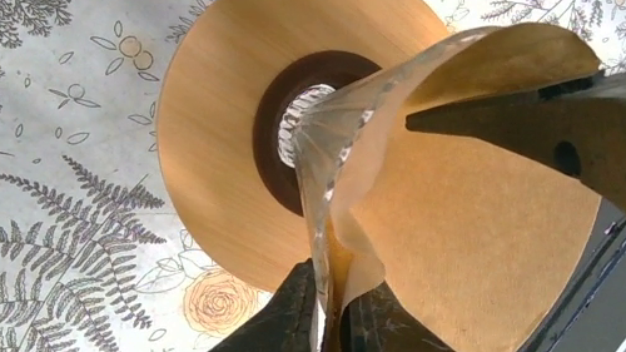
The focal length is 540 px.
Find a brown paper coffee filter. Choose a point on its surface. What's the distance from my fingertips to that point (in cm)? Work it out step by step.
Where the fingertips would meet: at (341, 275), depth ≈ 14.9 cm
Brown paper coffee filter: at (455, 219), depth ≈ 17.2 cm
Forward = object depth - fingertip depth = 17.2 - 14.9 = 2.3 cm
Right of the fingertips ≈ 3.6 cm
Down from the fingertips ≈ -1.5 cm
Distance = √(forward² + right² + down²) = √(2.3² + 3.6² + (-1.5)²) = 4.5 cm
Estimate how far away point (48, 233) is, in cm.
24.9
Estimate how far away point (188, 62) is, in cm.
16.9
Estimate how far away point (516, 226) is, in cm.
16.9
